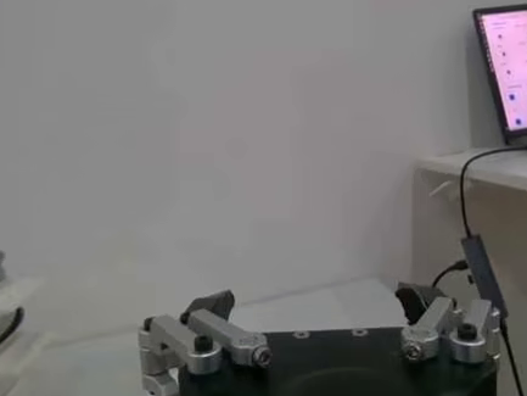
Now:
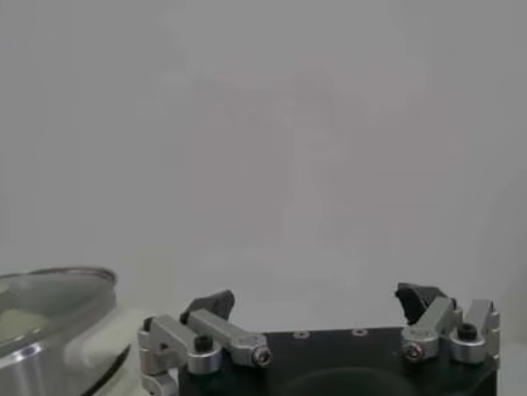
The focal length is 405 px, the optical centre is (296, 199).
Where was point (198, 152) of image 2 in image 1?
[77, 136]
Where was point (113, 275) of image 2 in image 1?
[0, 254]
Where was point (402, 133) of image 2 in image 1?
[264, 111]
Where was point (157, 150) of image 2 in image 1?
[33, 135]
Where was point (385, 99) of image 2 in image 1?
[247, 82]
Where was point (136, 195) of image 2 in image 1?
[16, 180]
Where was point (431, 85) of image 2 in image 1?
[286, 70]
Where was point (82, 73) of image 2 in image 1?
out of view
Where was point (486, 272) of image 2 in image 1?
[342, 224]
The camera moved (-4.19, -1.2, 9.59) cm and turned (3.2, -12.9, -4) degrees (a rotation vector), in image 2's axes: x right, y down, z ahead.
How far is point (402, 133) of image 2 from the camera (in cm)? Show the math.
Same point in image 1: (264, 111)
Lens distortion: small
Corrected for the turn = (264, 111) rotated by (-3.2, 12.9, 4) degrees = (361, 135)
Shift in x = 361 - 402 = -41 px
Pixels from centre = 361 - 296 = 65 px
Depth = (focal length * move right - pixels from centre * move ahead) / shift = (405 * (-4.19) - 65 * 9.59) / (-41) = (-1696.95 - 623.35) / (-41) = -2320.3 / (-41) = 56.6 cm
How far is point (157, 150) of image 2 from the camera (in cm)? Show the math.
Same point in image 1: (33, 135)
Lens distortion: small
Corrected for the turn = (33, 135) rotated by (-3.2, 12.9, 4) degrees = (153, 150)
Shift in x = 153 - 157 = -4 px, too small to triangulate
Depth by eye ~ 57.9 cm
